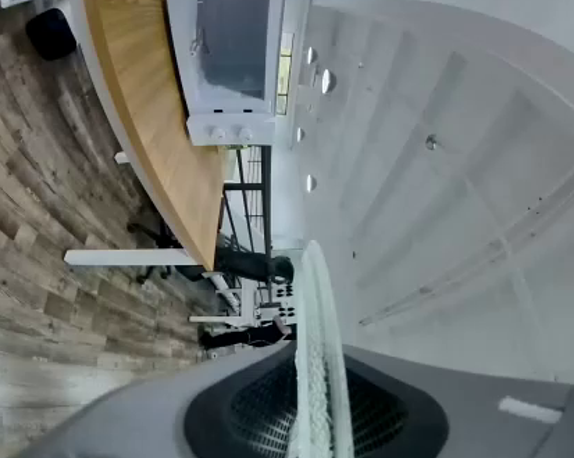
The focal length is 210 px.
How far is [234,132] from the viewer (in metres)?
0.573

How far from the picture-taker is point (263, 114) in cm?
55.8

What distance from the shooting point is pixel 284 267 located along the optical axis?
5.014ft

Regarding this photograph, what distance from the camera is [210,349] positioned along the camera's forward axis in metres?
2.802

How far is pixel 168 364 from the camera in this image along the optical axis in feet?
5.529
